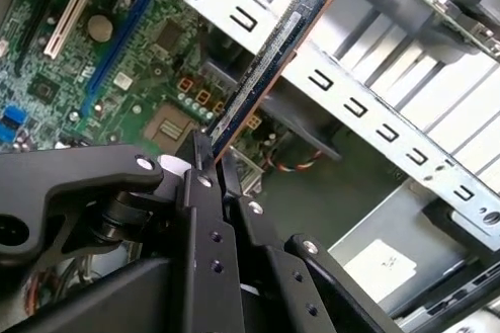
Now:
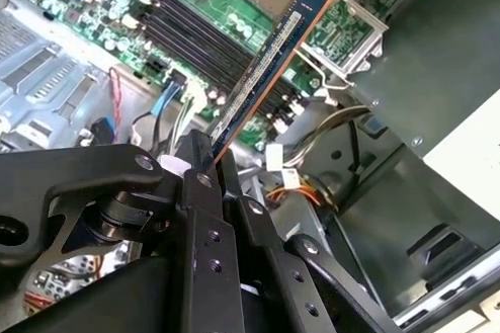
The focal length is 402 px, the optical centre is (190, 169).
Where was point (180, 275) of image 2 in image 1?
on the gripper
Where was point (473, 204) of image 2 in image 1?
hidden
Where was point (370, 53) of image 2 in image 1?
[252, 189]
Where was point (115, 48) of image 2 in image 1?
hidden
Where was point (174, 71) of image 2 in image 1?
hidden
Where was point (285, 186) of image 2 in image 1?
hidden
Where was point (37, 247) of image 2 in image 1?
on the gripper
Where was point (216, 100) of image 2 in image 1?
hidden
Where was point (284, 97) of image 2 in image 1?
hidden
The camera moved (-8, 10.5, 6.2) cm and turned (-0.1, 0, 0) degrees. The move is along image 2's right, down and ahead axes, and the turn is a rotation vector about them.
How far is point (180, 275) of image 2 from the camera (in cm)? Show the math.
Match in image 1: it moves with the camera, so can't triangulate
Depth by eye ≈ 7.8 cm
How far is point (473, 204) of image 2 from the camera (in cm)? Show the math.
Match in image 1: hidden, so can't triangulate
Depth by eye ≈ 27.8 cm
